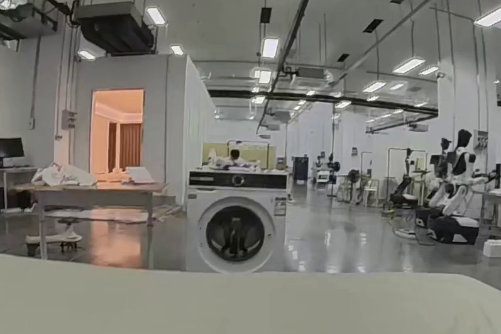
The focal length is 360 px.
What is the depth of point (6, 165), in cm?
541.0
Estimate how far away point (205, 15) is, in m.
8.56
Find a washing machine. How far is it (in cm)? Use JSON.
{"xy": [236, 210], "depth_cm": 215.3}
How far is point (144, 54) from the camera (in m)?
6.71
